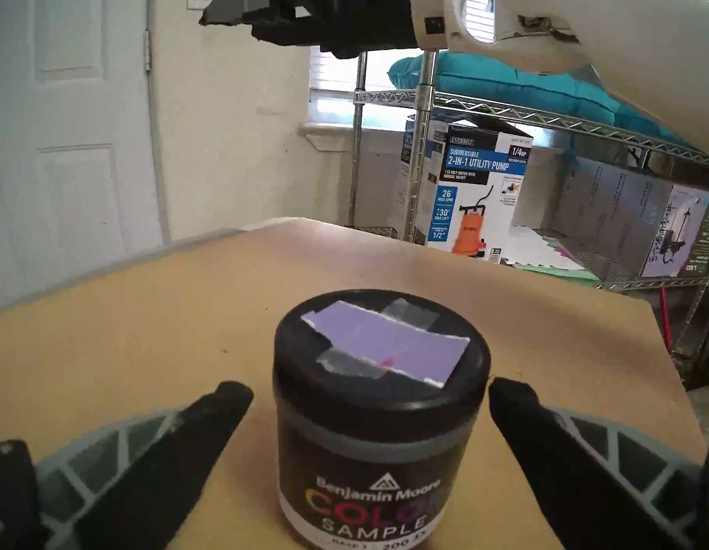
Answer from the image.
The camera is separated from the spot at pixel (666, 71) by 0.17 m.
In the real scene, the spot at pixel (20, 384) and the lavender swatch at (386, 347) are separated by 0.21 m, point to point.
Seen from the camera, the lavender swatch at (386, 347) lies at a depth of 0.11 m.
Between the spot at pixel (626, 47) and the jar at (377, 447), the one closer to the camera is the jar at (377, 447).
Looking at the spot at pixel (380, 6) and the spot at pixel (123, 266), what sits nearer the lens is the spot at pixel (380, 6).
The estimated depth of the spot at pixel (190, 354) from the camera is 0.23 m.
